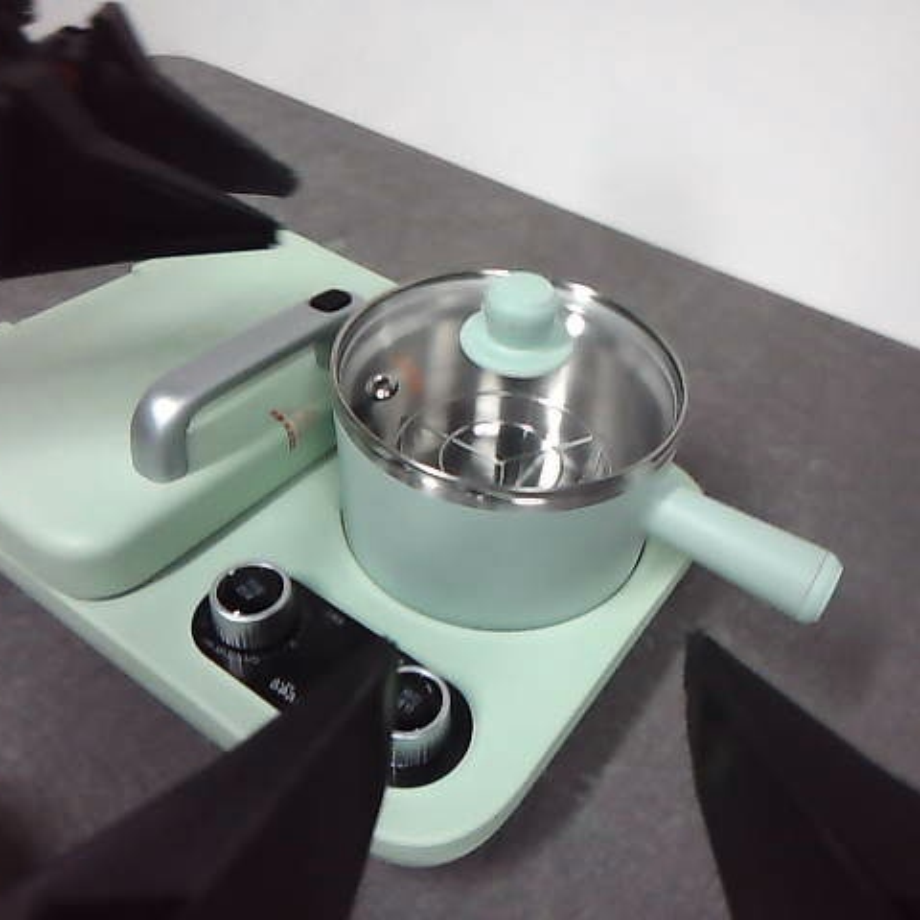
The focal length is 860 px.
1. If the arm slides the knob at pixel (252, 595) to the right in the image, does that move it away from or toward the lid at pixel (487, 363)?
Toward
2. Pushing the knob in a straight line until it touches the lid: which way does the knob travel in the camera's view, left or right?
Right
